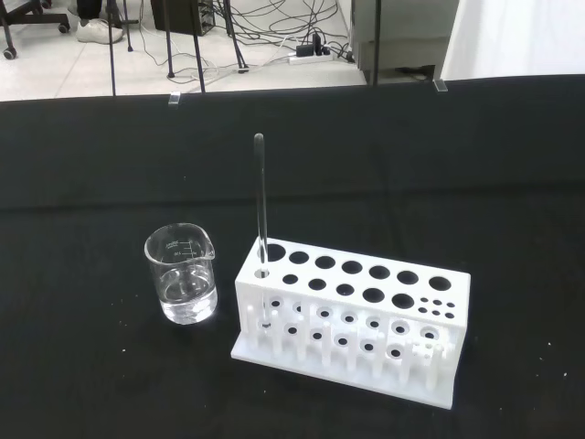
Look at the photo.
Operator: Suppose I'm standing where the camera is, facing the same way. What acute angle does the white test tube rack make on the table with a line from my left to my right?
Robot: 16°
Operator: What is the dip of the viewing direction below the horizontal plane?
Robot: 41°
